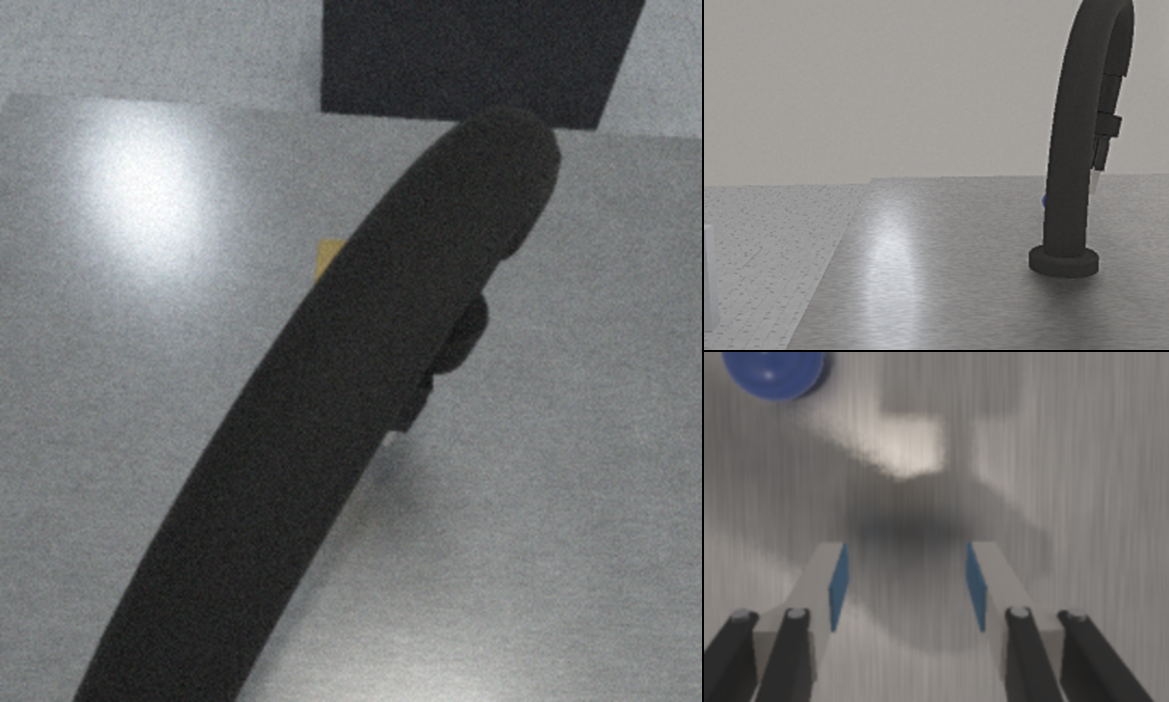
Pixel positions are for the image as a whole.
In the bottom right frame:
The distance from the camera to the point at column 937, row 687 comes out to 211 mm.
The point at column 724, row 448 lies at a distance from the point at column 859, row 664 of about 118 mm.
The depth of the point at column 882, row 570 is 199 mm.
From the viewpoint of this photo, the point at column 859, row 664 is 206 mm away.
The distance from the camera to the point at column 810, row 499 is 191 mm.
